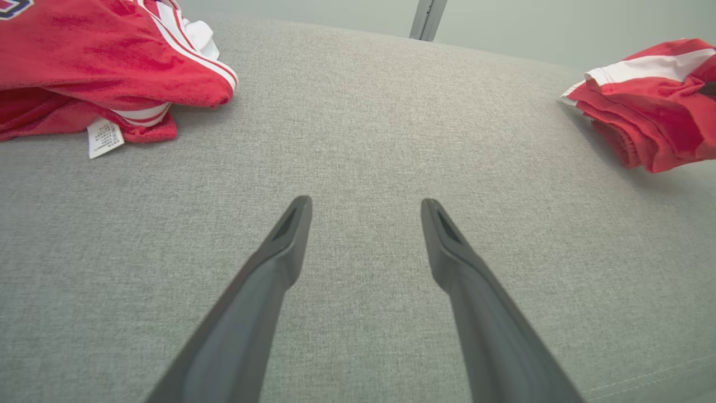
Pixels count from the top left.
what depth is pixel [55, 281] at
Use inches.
It's roughly 5.5 in from the lens.
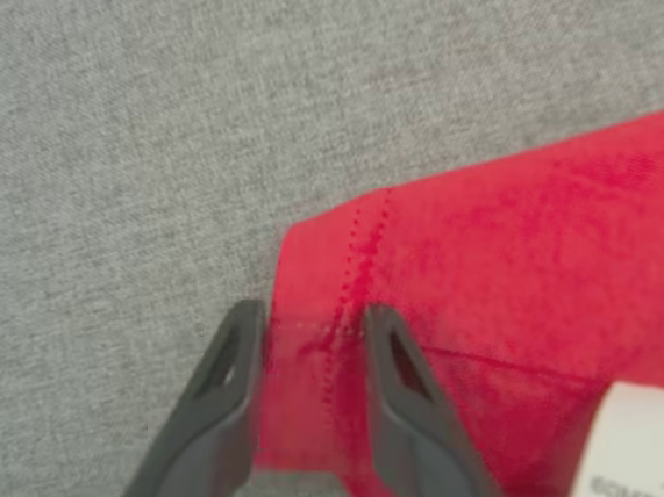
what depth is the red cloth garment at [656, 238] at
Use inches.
It's roughly 4.3 in from the lens.
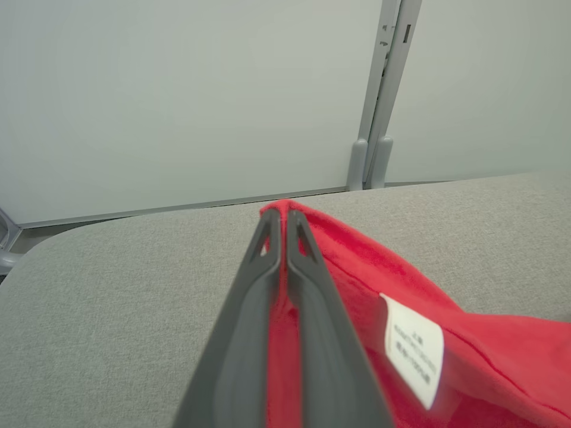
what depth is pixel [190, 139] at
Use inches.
It's roughly 27.0 in from the lens.
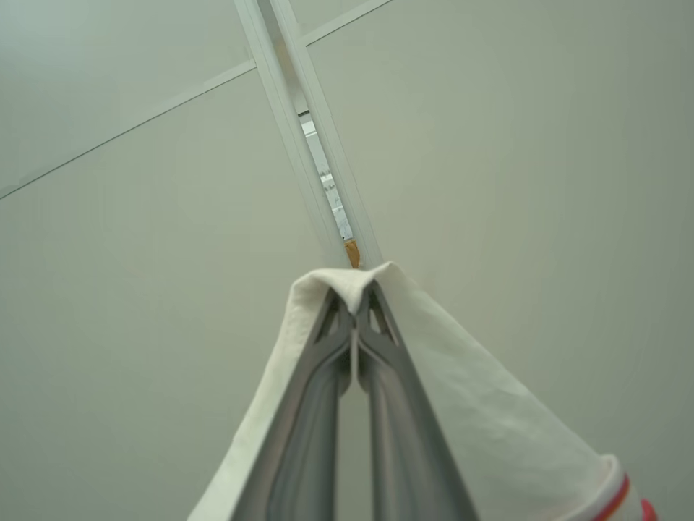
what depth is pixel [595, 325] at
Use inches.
It's roughly 20.2 in from the lens.
